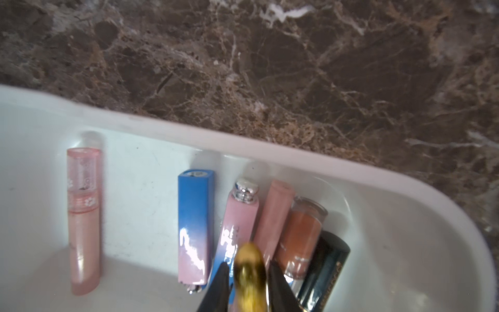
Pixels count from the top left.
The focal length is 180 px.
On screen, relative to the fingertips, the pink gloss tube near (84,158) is higher.
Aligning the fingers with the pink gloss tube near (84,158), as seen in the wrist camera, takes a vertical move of 3.4 centimeters up.
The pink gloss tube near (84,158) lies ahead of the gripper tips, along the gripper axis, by 4.2 centimeters.
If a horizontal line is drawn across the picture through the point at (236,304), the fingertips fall above it.
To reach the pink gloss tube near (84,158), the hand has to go left.
